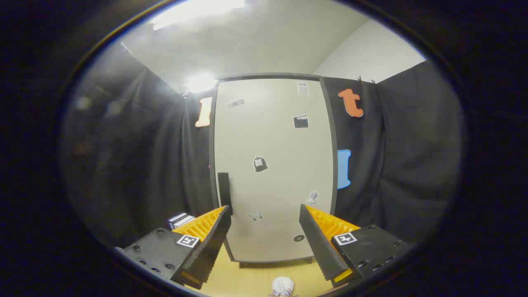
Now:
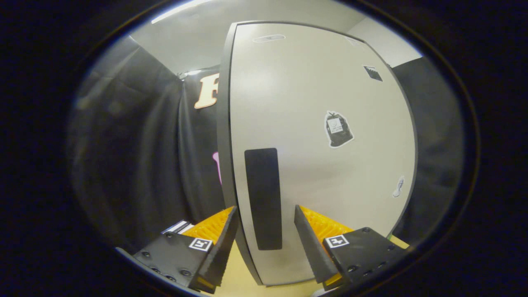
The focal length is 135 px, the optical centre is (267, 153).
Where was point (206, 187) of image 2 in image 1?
[202, 189]
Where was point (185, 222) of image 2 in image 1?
[185, 214]
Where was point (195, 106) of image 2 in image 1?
[196, 125]
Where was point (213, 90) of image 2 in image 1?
[210, 112]
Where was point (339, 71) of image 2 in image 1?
[268, 131]
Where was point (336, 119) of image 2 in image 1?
[259, 159]
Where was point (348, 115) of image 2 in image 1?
[266, 157]
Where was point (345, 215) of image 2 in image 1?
[265, 204]
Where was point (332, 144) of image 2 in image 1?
[255, 170]
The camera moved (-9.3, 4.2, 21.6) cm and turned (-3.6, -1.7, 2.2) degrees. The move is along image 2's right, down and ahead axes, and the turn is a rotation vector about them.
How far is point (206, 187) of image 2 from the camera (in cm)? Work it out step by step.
In image 1: (202, 189)
Lens distortion: too large to triangulate
Depth ≈ 66.6 cm
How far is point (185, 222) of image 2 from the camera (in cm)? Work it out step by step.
In image 1: (185, 214)
Lens distortion: too large to triangulate
Depth ≈ 39.0 cm
